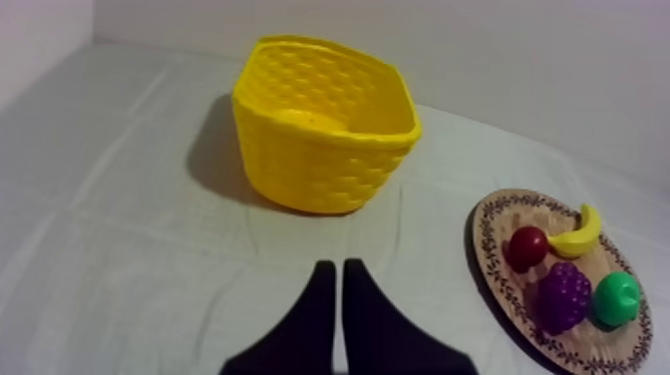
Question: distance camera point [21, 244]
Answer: around 0.271 m

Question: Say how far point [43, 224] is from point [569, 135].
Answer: around 0.960 m

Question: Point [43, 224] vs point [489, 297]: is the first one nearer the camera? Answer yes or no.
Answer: yes

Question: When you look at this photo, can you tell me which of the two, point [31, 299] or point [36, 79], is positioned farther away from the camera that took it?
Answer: point [36, 79]

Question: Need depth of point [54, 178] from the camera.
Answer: around 0.345 m

